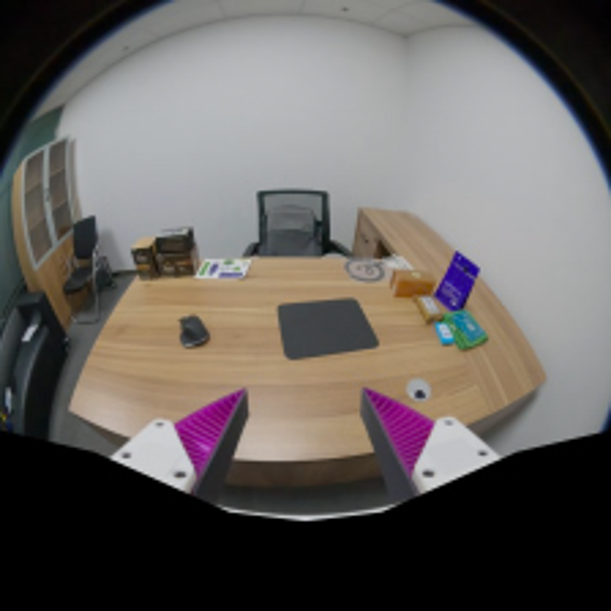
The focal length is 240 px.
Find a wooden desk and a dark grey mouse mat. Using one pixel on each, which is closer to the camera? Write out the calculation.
Wooden desk: pixel (165, 369), depth ≈ 50.8 cm
Dark grey mouse mat: pixel (325, 331), depth ≈ 65.2 cm
Comparison: 50.8 < 65.2
Closer: wooden desk
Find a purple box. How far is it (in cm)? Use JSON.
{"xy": [456, 276], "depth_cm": 71.8}
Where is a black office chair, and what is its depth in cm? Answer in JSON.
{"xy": [290, 222], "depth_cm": 124.2}
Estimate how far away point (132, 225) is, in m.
1.76
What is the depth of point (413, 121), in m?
1.34
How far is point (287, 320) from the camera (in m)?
0.68
